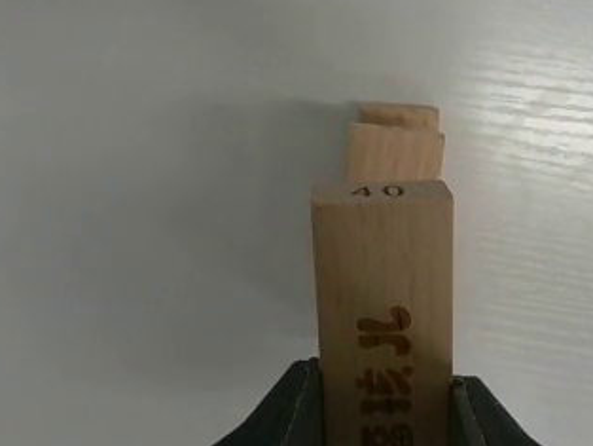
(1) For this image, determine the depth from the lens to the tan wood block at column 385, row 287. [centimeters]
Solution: 12.7 cm.
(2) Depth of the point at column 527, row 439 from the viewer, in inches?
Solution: 3.9 in.
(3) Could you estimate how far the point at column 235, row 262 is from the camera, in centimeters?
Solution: 26.2 cm.
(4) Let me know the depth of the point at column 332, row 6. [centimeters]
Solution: 24.1 cm.
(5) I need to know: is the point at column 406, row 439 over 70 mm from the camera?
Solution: Yes.
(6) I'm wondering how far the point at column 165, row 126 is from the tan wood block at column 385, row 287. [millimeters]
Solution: 149 mm.
